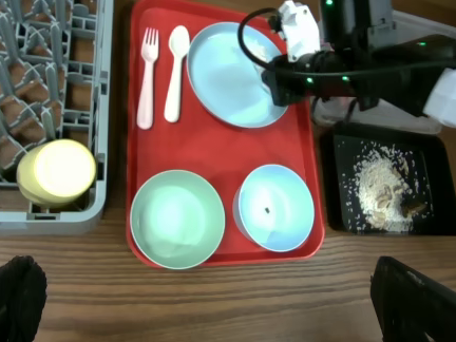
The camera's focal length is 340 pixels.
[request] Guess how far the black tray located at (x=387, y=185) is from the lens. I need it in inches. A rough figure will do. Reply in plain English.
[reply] The range from the camera to the black tray located at (x=387, y=185) is 24 inches.
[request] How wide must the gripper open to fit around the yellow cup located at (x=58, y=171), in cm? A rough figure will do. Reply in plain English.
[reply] The width of the yellow cup located at (x=58, y=171) is 8 centimetres.
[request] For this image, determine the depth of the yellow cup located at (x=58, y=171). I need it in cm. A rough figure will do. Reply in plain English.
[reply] The depth of the yellow cup located at (x=58, y=171) is 33 centimetres.
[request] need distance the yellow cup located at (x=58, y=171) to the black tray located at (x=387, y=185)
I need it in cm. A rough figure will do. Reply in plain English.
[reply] The vector from the yellow cup located at (x=58, y=171) to the black tray located at (x=387, y=185) has a length of 54 centimetres.
